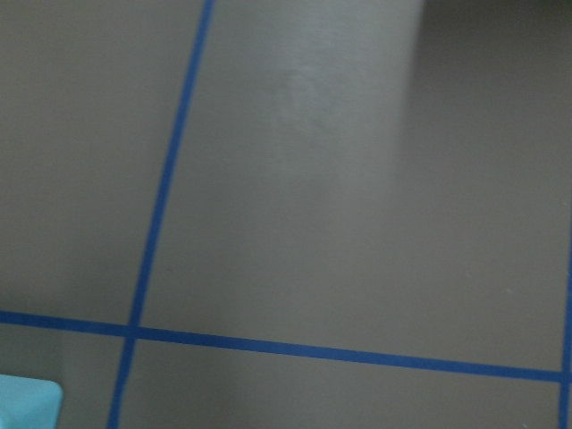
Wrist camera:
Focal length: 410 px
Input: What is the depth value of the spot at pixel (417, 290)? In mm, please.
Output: Depth: 381mm.
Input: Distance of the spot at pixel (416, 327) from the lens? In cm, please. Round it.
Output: I'd estimate 38cm.
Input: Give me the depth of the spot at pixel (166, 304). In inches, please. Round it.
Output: I'd say 14in.
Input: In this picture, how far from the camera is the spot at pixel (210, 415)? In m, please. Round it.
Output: Approximately 0.36m.
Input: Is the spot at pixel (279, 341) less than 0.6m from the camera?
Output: yes
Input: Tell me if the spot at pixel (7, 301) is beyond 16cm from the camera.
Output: yes
